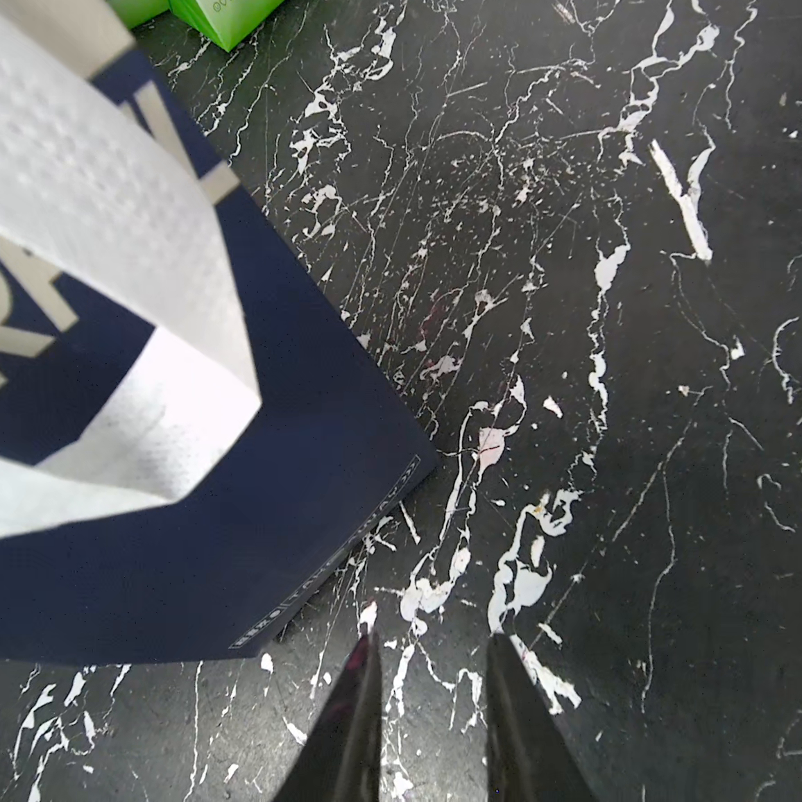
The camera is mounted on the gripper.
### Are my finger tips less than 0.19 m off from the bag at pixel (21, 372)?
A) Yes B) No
A

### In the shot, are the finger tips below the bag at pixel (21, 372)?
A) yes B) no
A

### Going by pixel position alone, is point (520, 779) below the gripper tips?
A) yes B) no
A

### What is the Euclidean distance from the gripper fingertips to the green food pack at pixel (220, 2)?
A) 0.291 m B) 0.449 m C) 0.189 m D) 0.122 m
B

